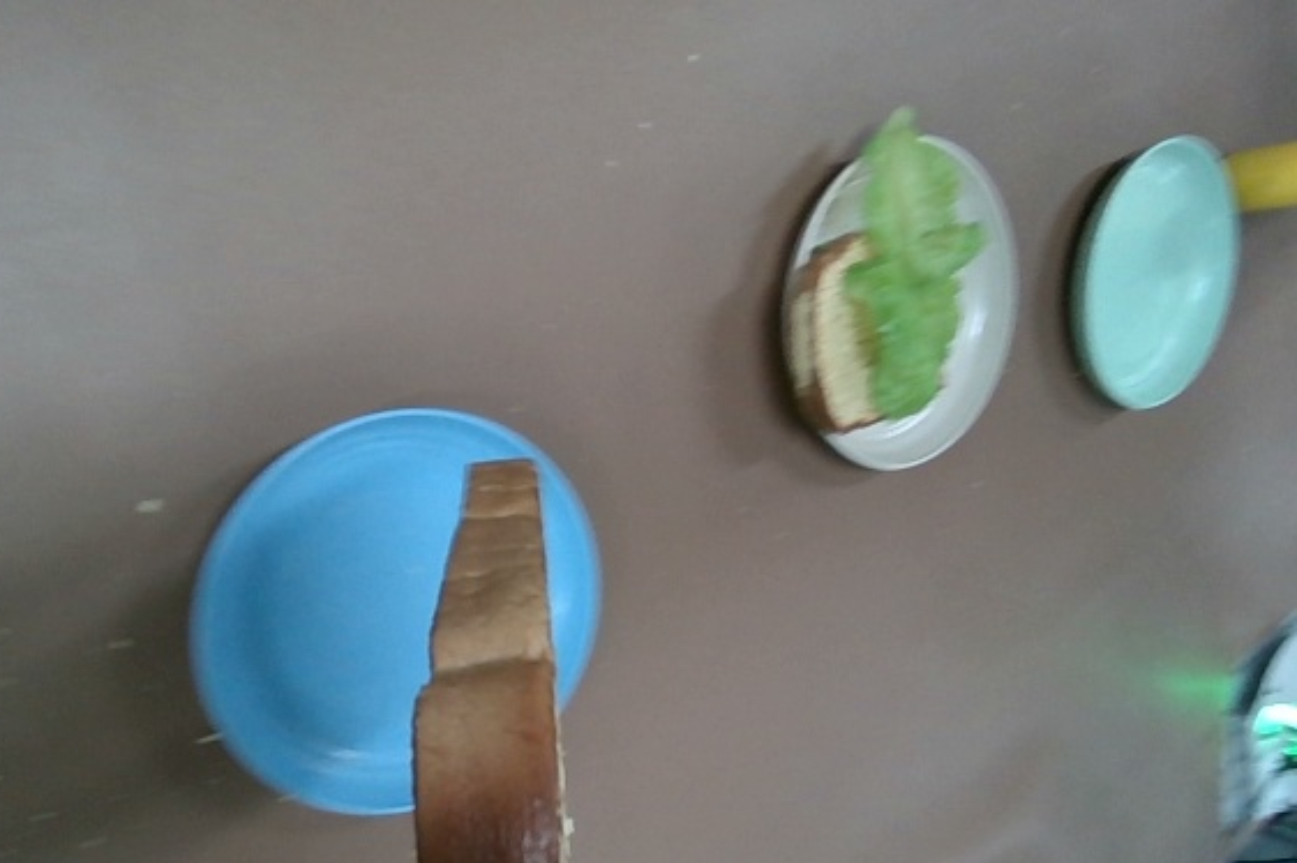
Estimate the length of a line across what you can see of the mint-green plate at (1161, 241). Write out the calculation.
Actual size ~ 19.6 cm
Opposite edges: (1135, 406), (1173, 139)
Apparent size = sqrt((1173 - 1135)**2 + (406 - 139)**2) = 270 px
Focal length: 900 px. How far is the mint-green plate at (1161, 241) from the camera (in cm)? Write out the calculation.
Depth = focal length * actual size / apparent size = 900 * 19.6 / 270 = 65.3 cm
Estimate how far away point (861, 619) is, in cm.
62.5
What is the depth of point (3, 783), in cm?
37.4
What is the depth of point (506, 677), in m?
0.115
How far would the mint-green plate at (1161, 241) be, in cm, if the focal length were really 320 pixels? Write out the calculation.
Depth = focal length * actual size / apparent size = 320 * 19.6 / 270 = 23.2 cm
